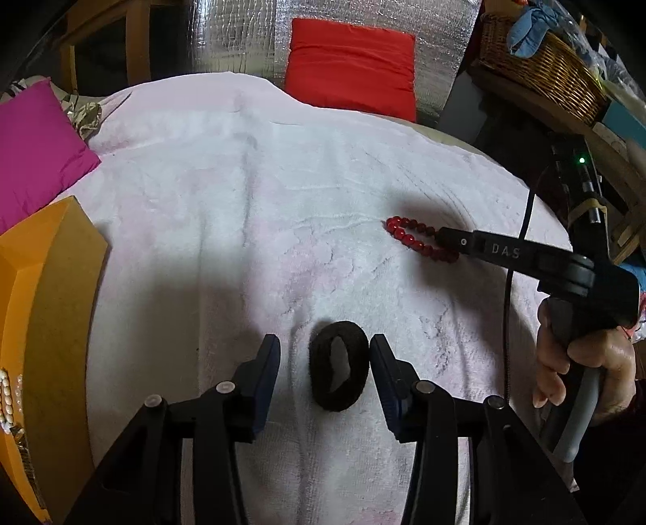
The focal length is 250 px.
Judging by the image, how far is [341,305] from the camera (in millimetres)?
166

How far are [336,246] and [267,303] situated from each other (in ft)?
0.238

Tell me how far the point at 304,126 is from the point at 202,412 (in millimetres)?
410

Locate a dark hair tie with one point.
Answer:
[338, 365]

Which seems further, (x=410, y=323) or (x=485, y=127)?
(x=485, y=127)

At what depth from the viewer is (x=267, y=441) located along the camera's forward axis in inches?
4.39

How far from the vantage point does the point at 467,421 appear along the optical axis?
62 millimetres

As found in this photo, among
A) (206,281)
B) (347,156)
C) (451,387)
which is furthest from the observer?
(347,156)

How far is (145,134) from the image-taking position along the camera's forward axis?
328mm

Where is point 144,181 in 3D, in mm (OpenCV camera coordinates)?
(-217, -117, 228)

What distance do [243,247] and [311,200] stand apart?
0.083m

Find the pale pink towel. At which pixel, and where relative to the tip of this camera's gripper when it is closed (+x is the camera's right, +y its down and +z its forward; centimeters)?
[282,201], offset (-3.7, -10.5, 9.0)

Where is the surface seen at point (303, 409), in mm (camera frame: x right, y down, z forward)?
(-11, 74, 125)

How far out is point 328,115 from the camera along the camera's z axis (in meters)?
0.407

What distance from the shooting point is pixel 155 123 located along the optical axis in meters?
0.328

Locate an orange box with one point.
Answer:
(53, 291)

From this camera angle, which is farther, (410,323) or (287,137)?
(287,137)

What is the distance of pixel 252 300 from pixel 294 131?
29.4 centimetres

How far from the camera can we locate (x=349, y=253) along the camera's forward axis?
19.3 cm

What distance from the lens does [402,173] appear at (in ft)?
0.945
